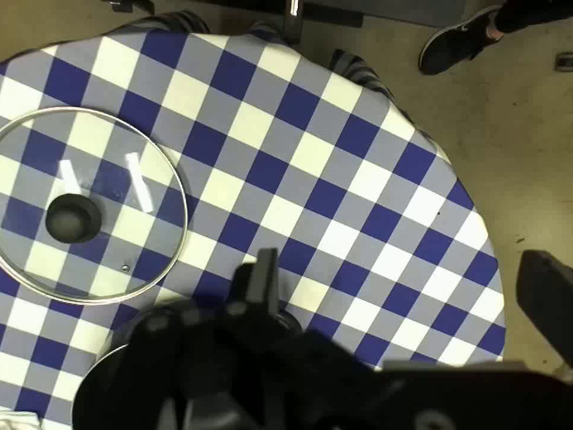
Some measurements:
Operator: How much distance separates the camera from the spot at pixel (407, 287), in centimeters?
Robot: 58.7 centimetres
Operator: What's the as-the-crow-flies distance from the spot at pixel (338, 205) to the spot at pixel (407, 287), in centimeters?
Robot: 15.3 centimetres
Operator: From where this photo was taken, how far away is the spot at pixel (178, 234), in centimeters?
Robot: 55.6 centimetres
